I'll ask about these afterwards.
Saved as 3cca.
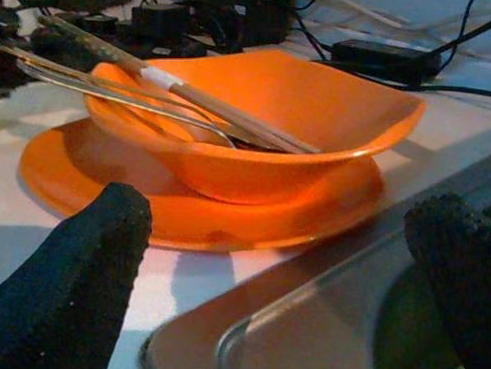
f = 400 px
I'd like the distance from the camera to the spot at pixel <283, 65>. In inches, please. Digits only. 12.5
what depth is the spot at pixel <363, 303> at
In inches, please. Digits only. 7.1
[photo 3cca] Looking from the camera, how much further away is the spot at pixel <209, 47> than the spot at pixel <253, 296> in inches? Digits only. 13.8
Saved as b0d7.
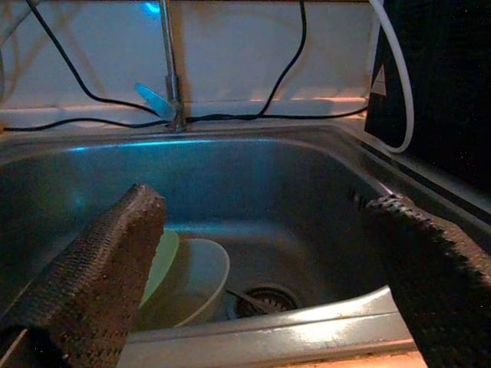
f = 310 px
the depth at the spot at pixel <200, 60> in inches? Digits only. 20.6
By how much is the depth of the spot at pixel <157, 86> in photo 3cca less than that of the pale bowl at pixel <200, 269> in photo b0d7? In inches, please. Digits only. 4.3
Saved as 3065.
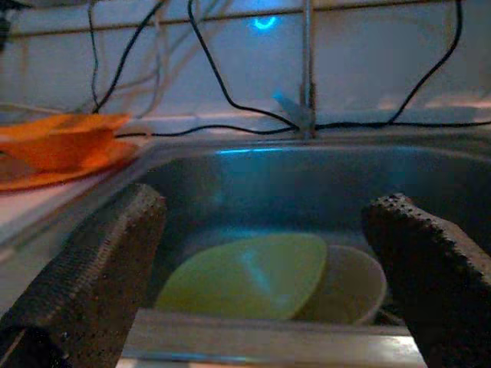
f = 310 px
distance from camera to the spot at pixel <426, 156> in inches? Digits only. 17.4
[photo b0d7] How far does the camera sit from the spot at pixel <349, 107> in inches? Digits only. 22.4
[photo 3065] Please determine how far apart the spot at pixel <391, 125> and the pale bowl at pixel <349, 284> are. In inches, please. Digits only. 12.4
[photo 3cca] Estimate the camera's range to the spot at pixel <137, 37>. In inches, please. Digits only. 19.6
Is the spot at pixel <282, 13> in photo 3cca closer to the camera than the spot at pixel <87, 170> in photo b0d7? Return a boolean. false
